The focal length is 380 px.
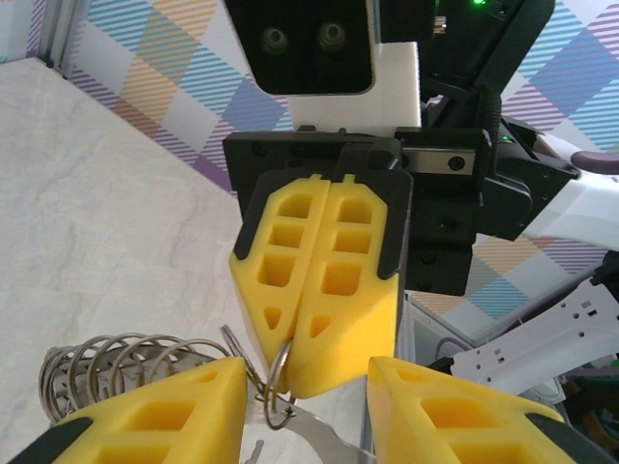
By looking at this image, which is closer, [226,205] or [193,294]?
[193,294]

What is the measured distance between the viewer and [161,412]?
72mm

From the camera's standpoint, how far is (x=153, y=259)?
49.6 centimetres

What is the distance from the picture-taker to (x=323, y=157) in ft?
0.465

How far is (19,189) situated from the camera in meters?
0.447

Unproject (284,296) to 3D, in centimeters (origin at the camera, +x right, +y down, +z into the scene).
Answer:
(-0.5, 1.7, 10.4)

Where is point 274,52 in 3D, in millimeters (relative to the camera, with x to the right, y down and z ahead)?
(-9, -57, 119)

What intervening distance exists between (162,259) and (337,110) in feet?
1.381

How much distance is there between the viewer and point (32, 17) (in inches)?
22.95

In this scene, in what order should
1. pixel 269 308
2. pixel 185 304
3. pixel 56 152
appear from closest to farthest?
pixel 269 308, pixel 185 304, pixel 56 152

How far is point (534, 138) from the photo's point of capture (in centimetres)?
25.1

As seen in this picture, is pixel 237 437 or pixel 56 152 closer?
pixel 237 437

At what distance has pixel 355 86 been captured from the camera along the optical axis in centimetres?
12.6

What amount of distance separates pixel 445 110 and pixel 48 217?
45.2cm

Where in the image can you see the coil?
[127,360]

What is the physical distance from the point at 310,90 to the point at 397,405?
3.98 inches

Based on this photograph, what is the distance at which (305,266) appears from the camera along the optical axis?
10.8 centimetres

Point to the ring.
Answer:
(278, 375)

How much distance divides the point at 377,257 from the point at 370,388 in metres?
0.034
